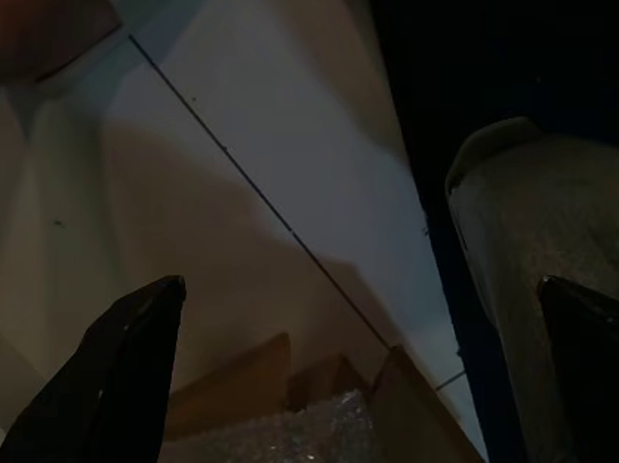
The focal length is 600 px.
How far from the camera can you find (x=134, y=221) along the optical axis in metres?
0.616

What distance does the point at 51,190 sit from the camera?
24.14 inches

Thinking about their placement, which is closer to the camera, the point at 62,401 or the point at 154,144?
the point at 62,401

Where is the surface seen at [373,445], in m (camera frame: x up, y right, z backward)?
(-0.150, 0.045, -0.413)

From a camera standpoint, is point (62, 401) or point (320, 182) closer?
point (62, 401)

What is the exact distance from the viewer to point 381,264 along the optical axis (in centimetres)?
60.8

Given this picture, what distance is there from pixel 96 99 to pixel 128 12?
0.322 feet

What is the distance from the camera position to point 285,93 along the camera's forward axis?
569 mm

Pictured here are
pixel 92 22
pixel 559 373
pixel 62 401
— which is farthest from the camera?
pixel 92 22

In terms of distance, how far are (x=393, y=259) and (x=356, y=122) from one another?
5.67 inches

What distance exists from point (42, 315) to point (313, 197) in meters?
0.331

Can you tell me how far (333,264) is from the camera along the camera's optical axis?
2.016 ft

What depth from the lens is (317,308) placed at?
631 millimetres

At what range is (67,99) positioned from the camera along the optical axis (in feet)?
1.920

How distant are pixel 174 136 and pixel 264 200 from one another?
109 mm

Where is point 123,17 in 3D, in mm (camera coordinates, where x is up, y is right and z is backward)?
(190, -164, -524)

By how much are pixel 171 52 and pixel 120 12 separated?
6.1 centimetres

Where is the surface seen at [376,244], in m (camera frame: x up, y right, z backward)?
(-0.013, 0.069, -0.603)

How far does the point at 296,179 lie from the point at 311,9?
0.528 ft

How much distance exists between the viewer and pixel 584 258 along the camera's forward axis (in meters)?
0.130

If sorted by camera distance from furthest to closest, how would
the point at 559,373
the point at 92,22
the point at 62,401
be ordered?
the point at 92,22
the point at 559,373
the point at 62,401

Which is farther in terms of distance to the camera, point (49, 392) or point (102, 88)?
point (102, 88)

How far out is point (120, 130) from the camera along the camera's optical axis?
588mm
